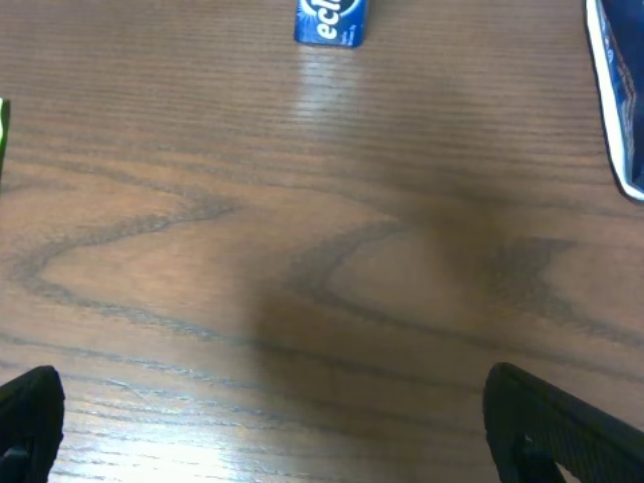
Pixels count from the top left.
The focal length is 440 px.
Which side of the small blue packet at pixel (334, 26), left or right as the camera sees it, would you poke so that it slides closer to the dark blue chocolate bar wrapper at pixel (639, 47)?

Left.

If I crop a thin strip at a time from the left side, which of the dark blue chocolate bar wrapper at pixel (639, 47) or the small blue packet at pixel (334, 26) stays in the picture longer?

The dark blue chocolate bar wrapper.

